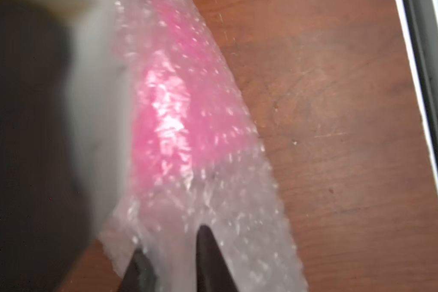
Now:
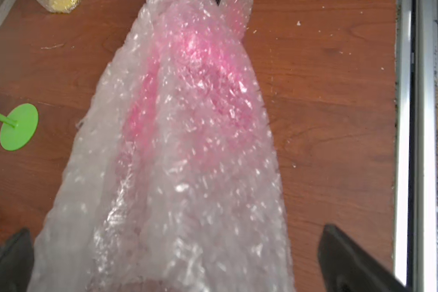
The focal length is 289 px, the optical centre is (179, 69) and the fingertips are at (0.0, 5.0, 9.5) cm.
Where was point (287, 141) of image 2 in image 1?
[274, 109]
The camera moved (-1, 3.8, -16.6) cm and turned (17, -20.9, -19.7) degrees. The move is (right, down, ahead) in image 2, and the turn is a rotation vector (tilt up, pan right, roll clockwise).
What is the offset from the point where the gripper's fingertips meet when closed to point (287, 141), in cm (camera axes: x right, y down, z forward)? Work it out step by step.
Same point in image 1: (274, 109)
Lens distortion: small
With the camera's turn undone = (274, 109) rotated by (-17, 20.9, 19.7) degrees = (389, 288)
Disparity in y = 288 - 141 = 147 px
Pixels from centre = 288 - 69 = 219 px
Depth = (focal length × move down - pixels from centre × move ahead) / disparity = (289 × 3.8 - 219 × (-16.6)) / 147 = (1098.2 - (-3635.4)) / 147 = 4733.6 / 147 = 32.2 cm
Right of the camera ≈ 12.1 cm
Down from the camera ≈ 7.5 cm
From the fingertips = (right, down, depth) - fingertips = (12.1, 7.5, 32.2) - (0.0, 5.0, 9.5) = (12.1, 2.5, 22.7) cm
If I closed now, would that point be between the fingertips? no
